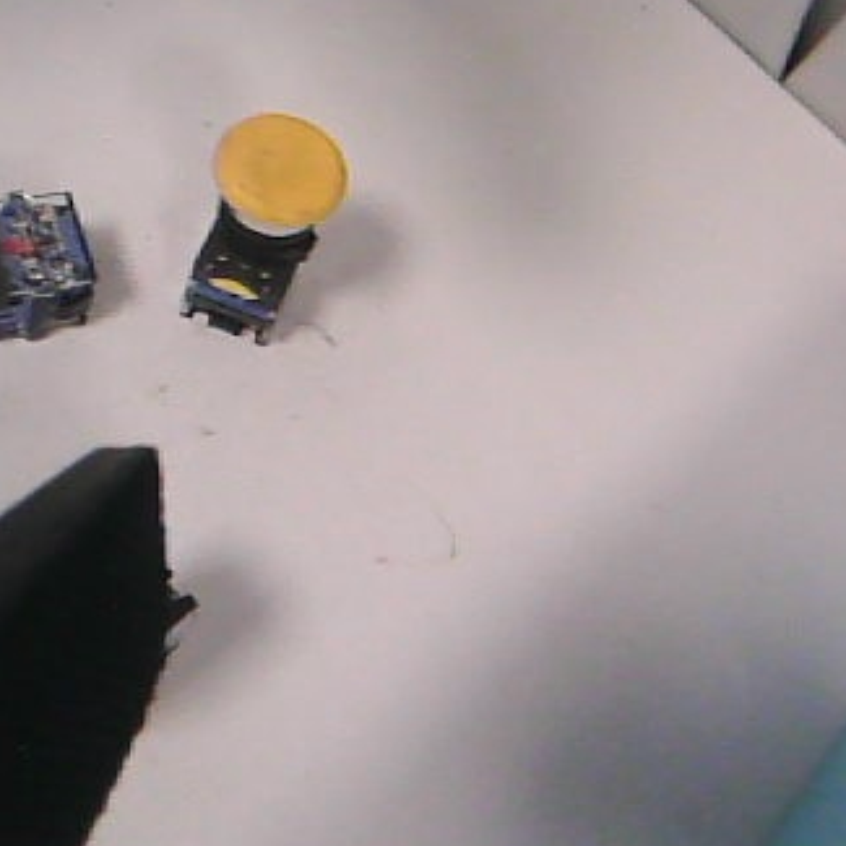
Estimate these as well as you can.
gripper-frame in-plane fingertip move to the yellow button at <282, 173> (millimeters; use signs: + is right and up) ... -83, -39
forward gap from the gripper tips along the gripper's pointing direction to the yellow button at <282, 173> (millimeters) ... 247
